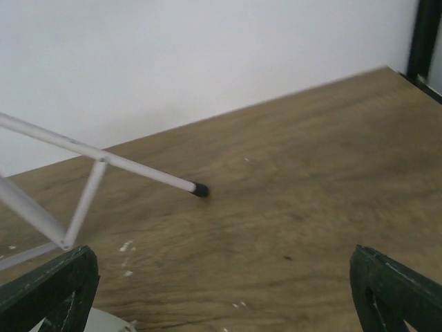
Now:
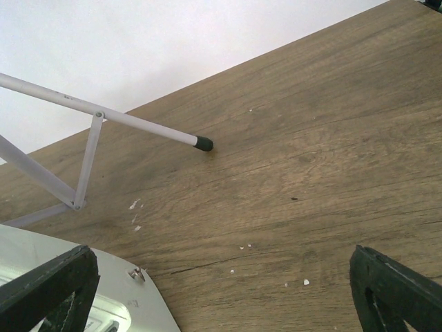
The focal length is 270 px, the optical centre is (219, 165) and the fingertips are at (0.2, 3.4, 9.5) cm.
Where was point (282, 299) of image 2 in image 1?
out of view
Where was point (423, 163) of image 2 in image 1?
[407, 234]
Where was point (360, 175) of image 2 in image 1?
[350, 240]
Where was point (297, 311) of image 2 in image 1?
out of view
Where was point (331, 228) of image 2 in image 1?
[324, 293]
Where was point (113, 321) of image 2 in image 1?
out of view
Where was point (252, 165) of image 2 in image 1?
[247, 217]
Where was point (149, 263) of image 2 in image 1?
[139, 315]
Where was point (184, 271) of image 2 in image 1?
[175, 326]
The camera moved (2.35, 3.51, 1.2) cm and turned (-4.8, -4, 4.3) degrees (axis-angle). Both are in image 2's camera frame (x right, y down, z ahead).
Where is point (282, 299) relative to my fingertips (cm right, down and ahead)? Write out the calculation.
Match in image 1: out of view, so can't triangulate
Depth: about 22.7 cm
Right of the camera = (x - centre x) * depth / focal length = (282 - 219) * 22.7 / 270 = 5.3 cm
Down from the camera = (y - centre y) * depth / focal length = (299 - 165) * 22.7 / 270 = 11.3 cm
From the fingertips = (right, down, depth) - fingertips = (5.3, 11.3, 22.7) - (0.2, 3.4, 9.5) = (5.1, 7.9, 13.2) cm
If I closed now, would that point be between the fingertips? no
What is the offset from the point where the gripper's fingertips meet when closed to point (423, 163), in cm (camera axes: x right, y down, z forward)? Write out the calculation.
Match in image 1: (407, 234)
Lens distortion: small
Corrected for the turn = (407, 234) rotated by (4.8, 4, -4.3) degrees = (437, 198)
Disparity in y = 198 - 163 = 35 px
Pixels from centre = 198 - 165 = 33 px
Depth = (focal length * move down - pixels from centre * move ahead) / disparity = (270 * 3.51 - 33 * 1.2) / 35 = (947.7 - 39.6) / 35 = 908.1 / 35 = 25.9 cm
Right of the camera: about 19.8 cm
Down from the camera: about -0.2 cm
From the fingertips = (right, down, depth) - fingertips = (19.8, -0.2, 25.9) - (0.2, 3.4, 9.5) = (19.6, -3.6, 16.4) cm
If I closed now, would that point be between the fingertips? no
